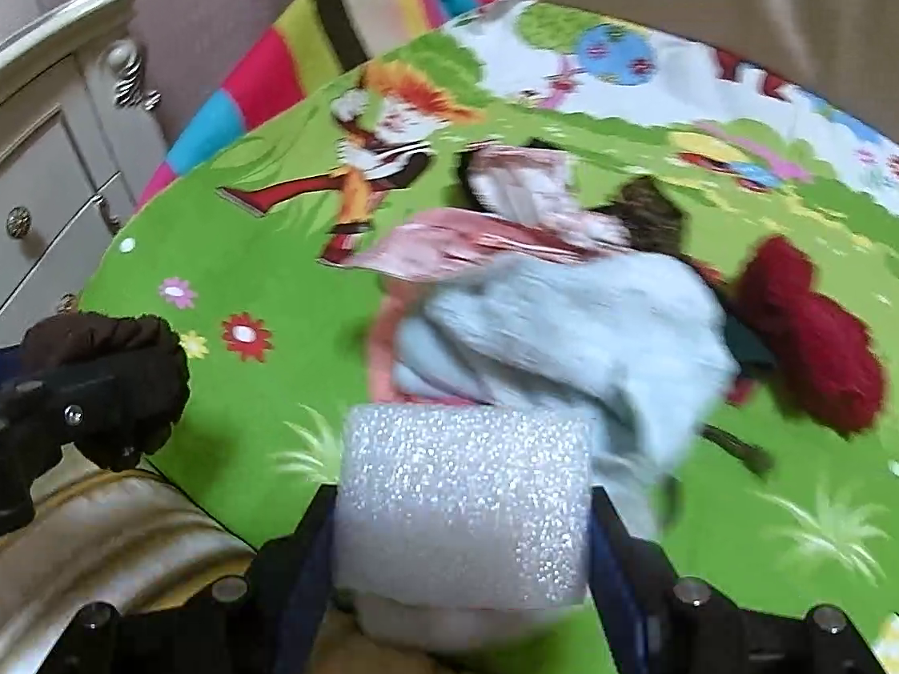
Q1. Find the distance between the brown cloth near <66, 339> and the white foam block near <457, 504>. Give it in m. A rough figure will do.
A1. 0.11 meters

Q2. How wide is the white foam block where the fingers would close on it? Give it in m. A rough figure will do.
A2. 0.06 meters

